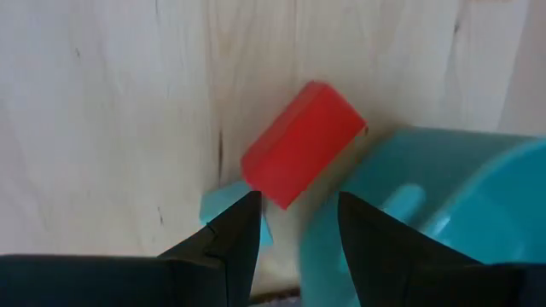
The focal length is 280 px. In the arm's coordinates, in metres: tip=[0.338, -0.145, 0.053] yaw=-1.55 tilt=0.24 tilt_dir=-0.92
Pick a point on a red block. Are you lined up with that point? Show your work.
Red block: pixel (302, 142)
Going straight down, the gripper lands at: (282, 179)
Offset right in the image ≈ 0.010 m
Offset up in the image ≈ 0.019 m
Image right, in the arm's axes = (cos(yaw), sin(yaw)) = (cos(-1.55), sin(-1.55)) = (0.021, -1.000)
Image up, in the arm's axes = (-sin(yaw), cos(yaw)) = (1.000, 0.021)
Move = offset right * image right + offset up * image up = 0.010 * (0.021, -1.000) + 0.019 * (1.000, 0.021) = (0.019, -0.010) m
Target = tip + move = (0.338, -0.145) + (0.019, -0.010) = (0.357, -0.155) m
Distance to move = sqrt(0.019^2 + (-0.010)^2) = 0.021 m
Lined up (within 0.02 m)? 0.021 >= 0.02, so no
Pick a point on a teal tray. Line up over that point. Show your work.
Teal tray: pixel (444, 212)
Going straight down, the gripper lands at: (282, 179)
Offset right in the image ≈ 0.052 m
Offset up in the image ≈ -0.001 m
Image right, in the arm's axes = (cos(yaw), sin(yaw)) = (cos(-1.55), sin(-1.55)) = (0.021, -1.000)
Image up, in the arm's axes = (-sin(yaw), cos(yaw)) = (1.000, 0.021)
Move = offset right * image right + offset up * image up = 0.052 * (0.021, -1.000) + (-0.001) * (1.000, 0.021) = (0.000, -0.052) m
Target = tip + move = (0.338, -0.145) + (0.000, -0.052) = (0.338, -0.197) m
Distance to move = sqrt(0.000^2 + (-0.052)^2) = 0.052 m
Already lined up (within 0.02 m)? 0.052 >= 0.02, so no
